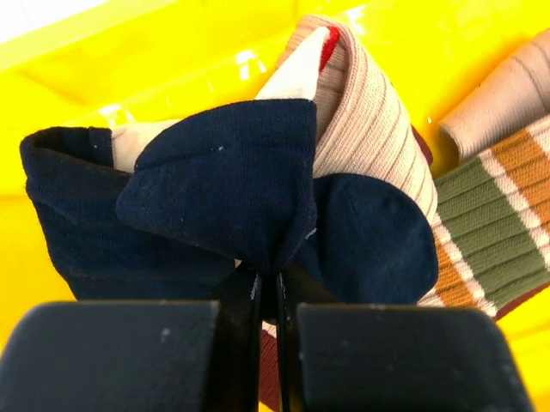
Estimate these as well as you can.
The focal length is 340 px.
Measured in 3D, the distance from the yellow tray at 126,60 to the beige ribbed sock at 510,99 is 190 millimetres.
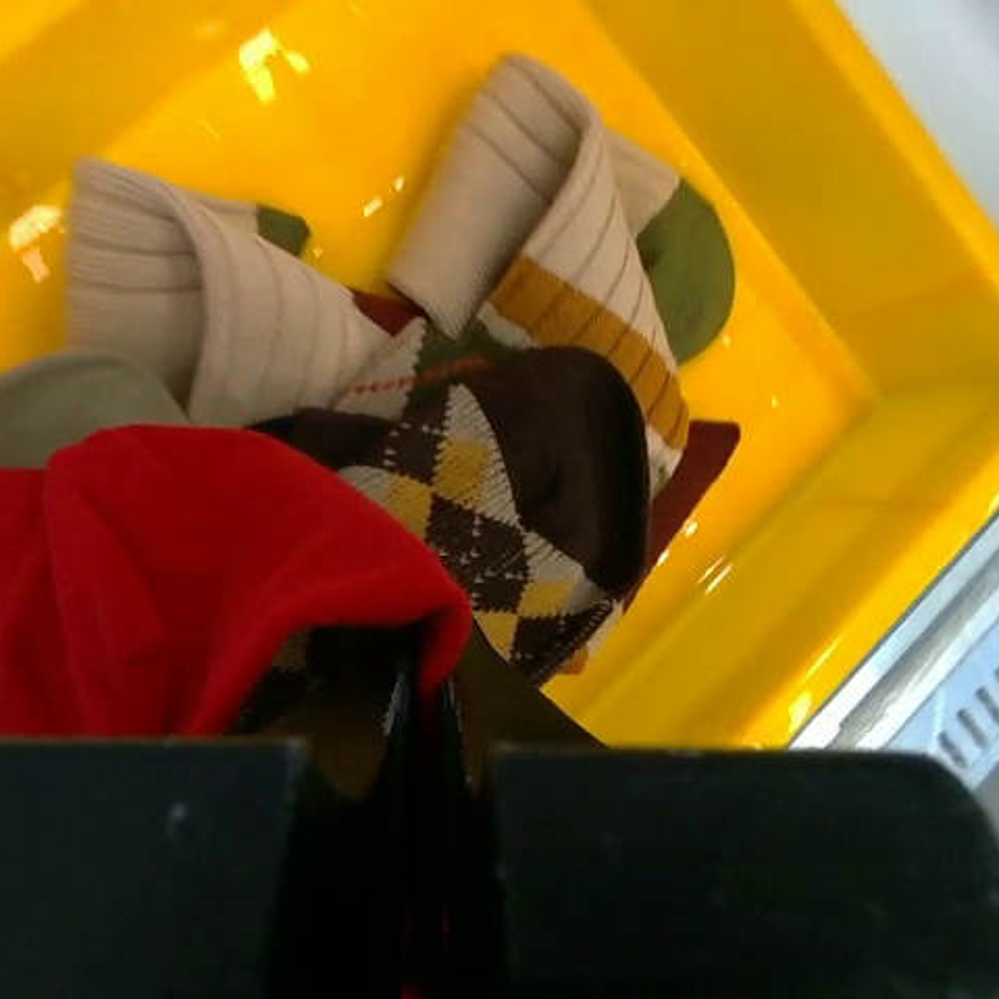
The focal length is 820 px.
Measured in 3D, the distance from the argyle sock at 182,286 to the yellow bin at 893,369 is 221 millimetres.
